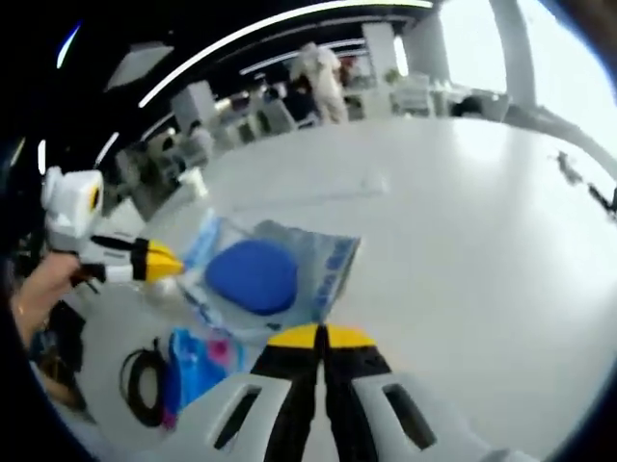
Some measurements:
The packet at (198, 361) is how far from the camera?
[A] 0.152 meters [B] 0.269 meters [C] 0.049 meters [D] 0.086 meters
A
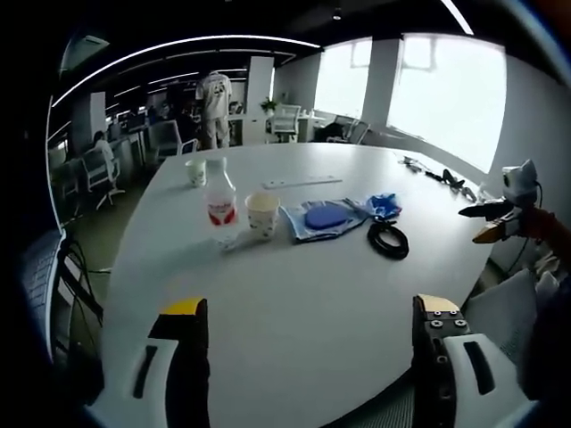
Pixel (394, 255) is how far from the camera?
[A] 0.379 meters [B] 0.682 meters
A
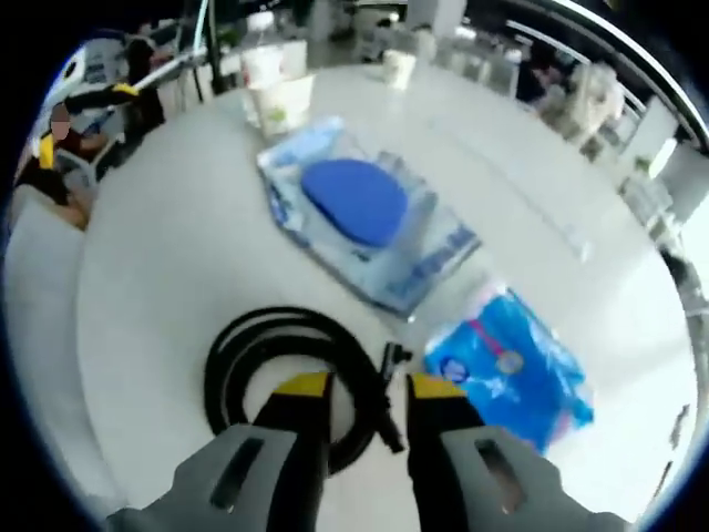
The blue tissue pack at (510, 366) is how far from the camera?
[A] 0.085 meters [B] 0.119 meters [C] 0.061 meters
B
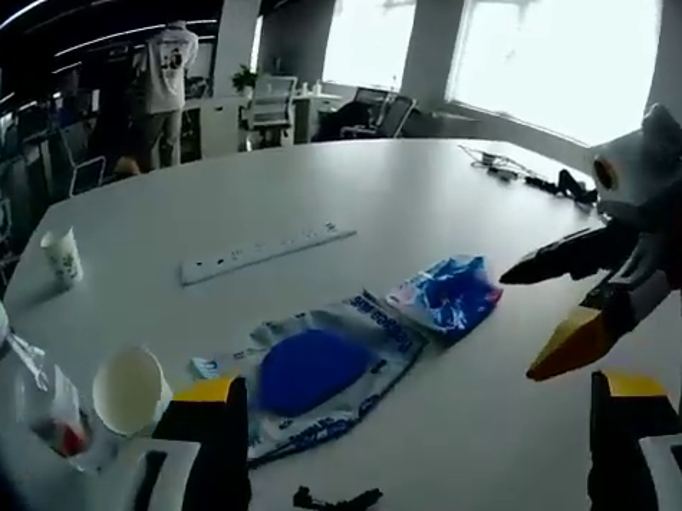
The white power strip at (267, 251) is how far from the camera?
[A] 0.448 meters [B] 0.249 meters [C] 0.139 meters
A
